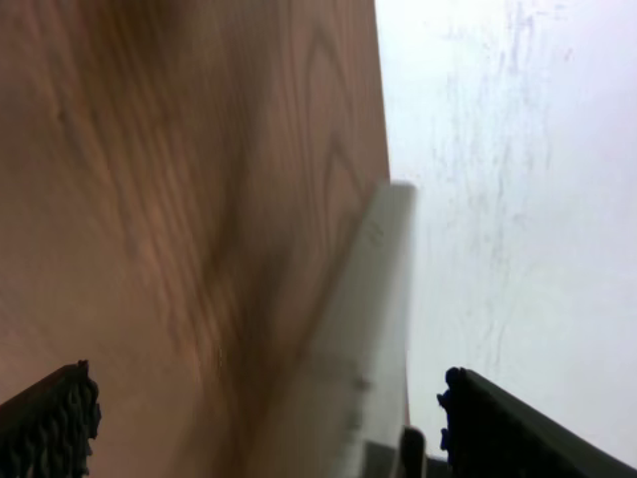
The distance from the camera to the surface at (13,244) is 24.3 cm.
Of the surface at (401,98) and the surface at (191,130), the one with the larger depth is the surface at (401,98).
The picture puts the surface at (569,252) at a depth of 50.8 cm.
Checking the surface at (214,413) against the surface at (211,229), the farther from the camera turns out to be the surface at (214,413).
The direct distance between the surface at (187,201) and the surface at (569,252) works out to 42.4 cm.
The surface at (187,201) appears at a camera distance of 33.4 cm.
